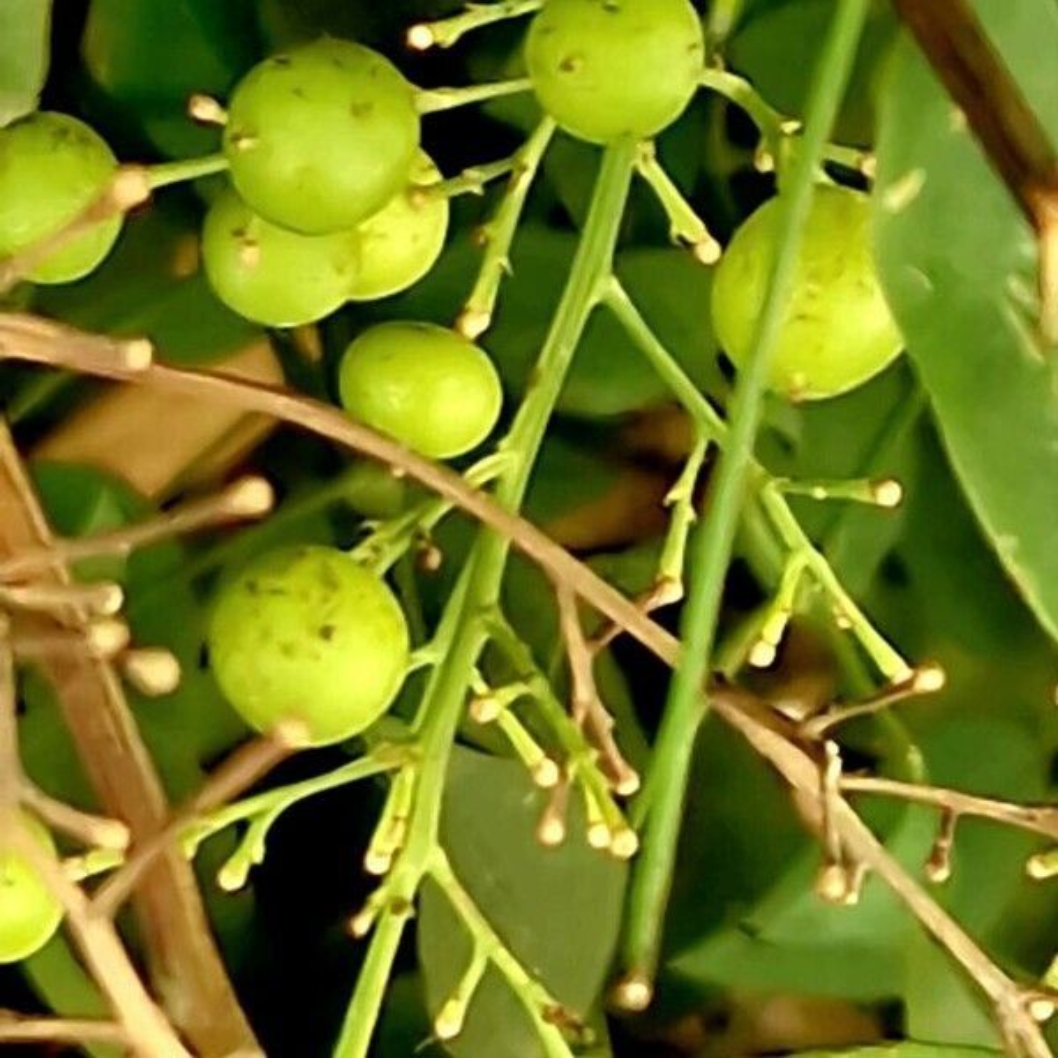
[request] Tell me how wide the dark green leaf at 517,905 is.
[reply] ~0.9 cm
